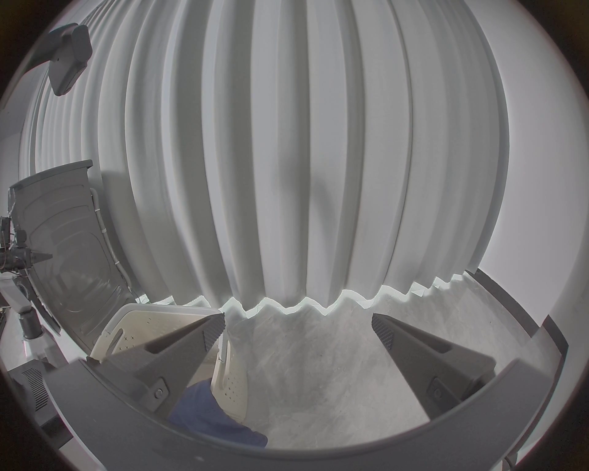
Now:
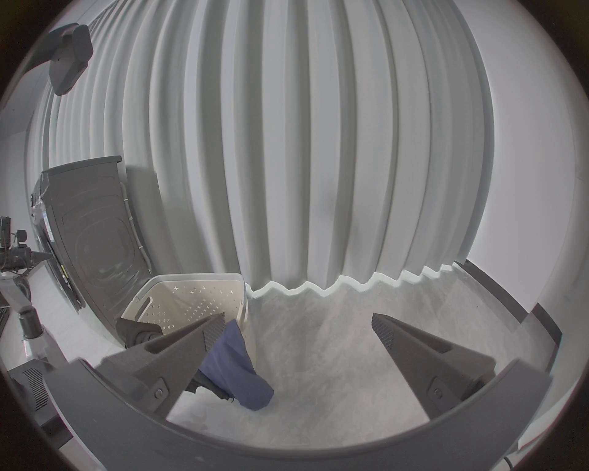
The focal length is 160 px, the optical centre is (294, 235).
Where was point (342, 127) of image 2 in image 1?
[350, 116]
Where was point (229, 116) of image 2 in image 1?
[208, 105]
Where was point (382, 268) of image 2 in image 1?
[390, 281]
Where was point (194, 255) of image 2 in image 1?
[177, 270]
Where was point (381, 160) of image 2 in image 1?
[396, 159]
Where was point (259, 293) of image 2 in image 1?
[252, 313]
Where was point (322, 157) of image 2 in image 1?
[325, 153]
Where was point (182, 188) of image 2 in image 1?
[158, 194]
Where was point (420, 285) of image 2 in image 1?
[431, 299]
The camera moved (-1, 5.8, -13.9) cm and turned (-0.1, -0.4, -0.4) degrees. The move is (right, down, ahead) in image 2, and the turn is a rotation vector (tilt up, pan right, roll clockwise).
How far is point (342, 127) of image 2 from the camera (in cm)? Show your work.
In image 1: (350, 116)
Lens distortion: too large to triangulate
Estimated depth ≈ 56.7 cm
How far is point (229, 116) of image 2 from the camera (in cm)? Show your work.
In image 1: (208, 105)
Lens distortion: too large to triangulate
Estimated depth ≈ 54.7 cm
